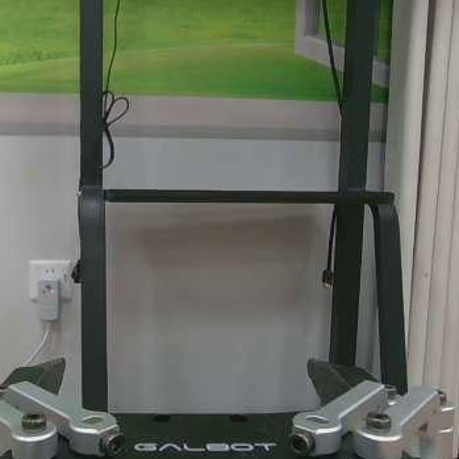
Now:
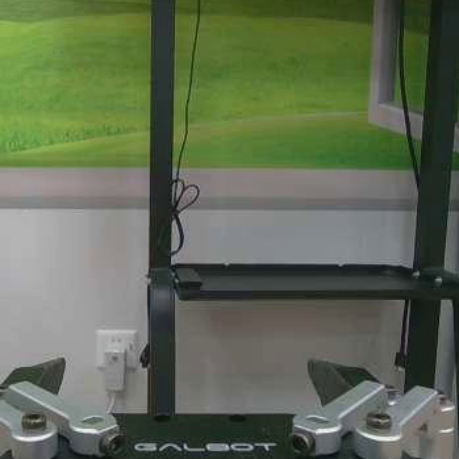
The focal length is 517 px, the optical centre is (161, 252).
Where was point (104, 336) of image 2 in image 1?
[37, 266]
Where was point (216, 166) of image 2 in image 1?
[147, 93]
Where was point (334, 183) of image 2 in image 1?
[263, 113]
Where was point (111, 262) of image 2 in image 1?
[42, 190]
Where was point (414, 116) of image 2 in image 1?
[337, 49]
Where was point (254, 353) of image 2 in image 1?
[188, 282]
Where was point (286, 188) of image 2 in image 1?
[216, 117]
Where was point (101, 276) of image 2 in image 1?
[33, 205]
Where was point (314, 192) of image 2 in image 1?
[244, 121]
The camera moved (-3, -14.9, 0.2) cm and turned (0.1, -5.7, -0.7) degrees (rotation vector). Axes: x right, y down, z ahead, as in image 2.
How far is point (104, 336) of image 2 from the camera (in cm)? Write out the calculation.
Match in image 1: (37, 266)
Lens distortion: small
With the camera's turn undone = (37, 266) rotated by (-0.1, 5.7, 0.7) degrees = (90, 265)
Disparity in y = 265 − 336 = -71 px
Pixels from centre = 265 − 252 = 13 px
Depth = (focal length × move down − pixels from centre × move ahead) / disparity = (517 × (-14.9) − 13 × 0.2) / (-71) = (-7703.3 − 2.6) / (-71) = -7705.9 / (-71) = 108.5 cm
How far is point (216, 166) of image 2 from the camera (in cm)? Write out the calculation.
Match in image 1: (147, 93)
Lens distortion: small
With the camera's turn undone = (147, 93) rotated by (-0.1, 5.7, 0.7) degrees = (200, 94)
Disparity in y = 94 − 166 = -72 px
Pixels from centre = 94 − 252 = -158 px
Depth = (focal length × move down − pixels from centre × move ahead) / disparity = (517 × (-14.9) − (-158) × 0.2) / (-72) = (-7703.3 − (-31.6)) / (-72) = -7671.7 / (-72) = 106.6 cm
